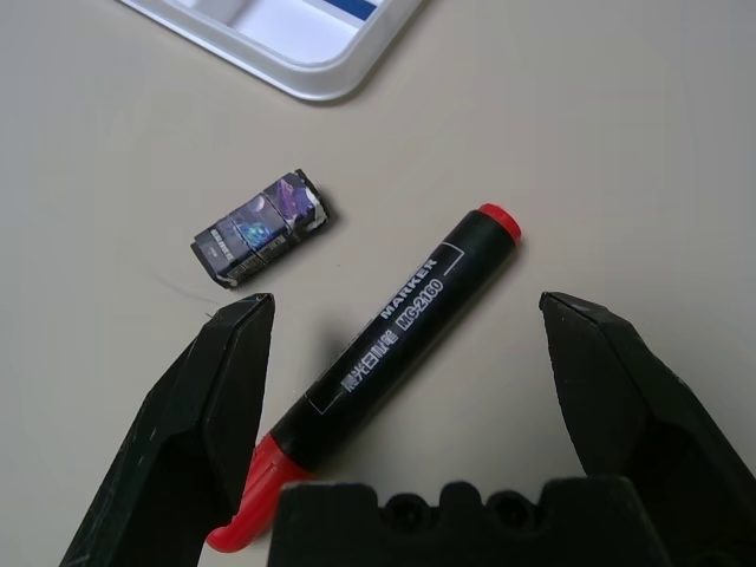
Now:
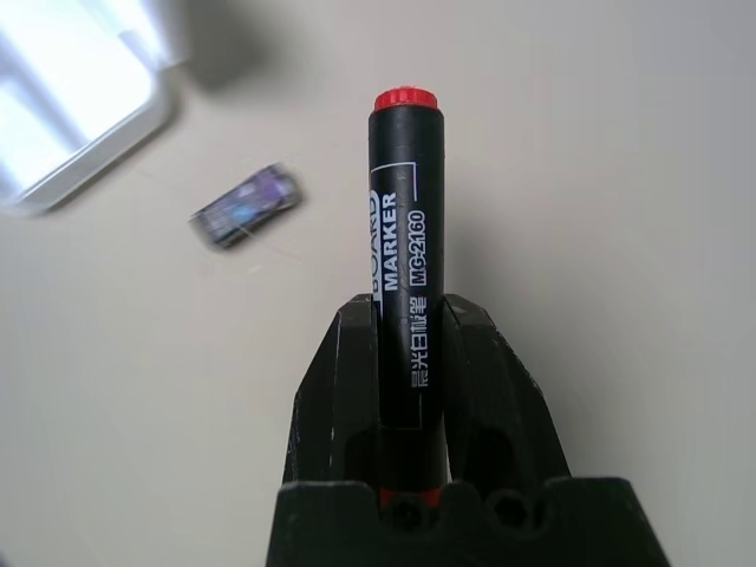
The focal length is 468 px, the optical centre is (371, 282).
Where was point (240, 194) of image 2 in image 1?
[257, 206]
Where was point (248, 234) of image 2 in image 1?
[264, 265]
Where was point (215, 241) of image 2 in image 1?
[218, 272]
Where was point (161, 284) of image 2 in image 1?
[150, 330]
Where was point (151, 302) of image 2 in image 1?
[136, 355]
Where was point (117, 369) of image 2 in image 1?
[82, 446]
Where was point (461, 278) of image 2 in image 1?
hidden
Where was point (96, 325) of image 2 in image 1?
[66, 384]
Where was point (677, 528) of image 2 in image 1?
out of view
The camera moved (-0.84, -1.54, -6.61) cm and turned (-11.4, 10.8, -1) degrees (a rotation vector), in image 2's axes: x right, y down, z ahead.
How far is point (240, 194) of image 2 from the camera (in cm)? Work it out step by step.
In image 1: (257, 206)
Lens distortion: small
With the camera's turn undone = (257, 206) rotated by (11.4, -10.8, 1) degrees = (150, 93)
Disparity in y = 93 − 194 = -101 px
Pixels from centre = 93 − 282 = -189 px
Depth = (focal length × move down − pixels from centre × move ahead) / disparity = (468 × (-1.54) − (-189) × (-6.61)) / (-101) = (-720.72 − 1249.29) / (-101) = -1970.01 / (-101) = 19.5 cm
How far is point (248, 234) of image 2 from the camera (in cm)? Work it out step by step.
In image 1: (264, 265)
Lens distortion: small
With the camera's turn undone = (264, 265) rotated by (11.4, -10.8, 1) degrees = (162, 162)
Disparity in x = 162 − 248 = -86 px
Pixels from centre = 162 − 371 = -209 px
Depth = (focal length × move right − pixels from centre × move ahead) / disparity = (468 × (-0.84) − (-209) × (-6.61)) / (-86) = (-393.12 − 1381.49) / (-86) = -1774.61 / (-86) = 20.6 cm
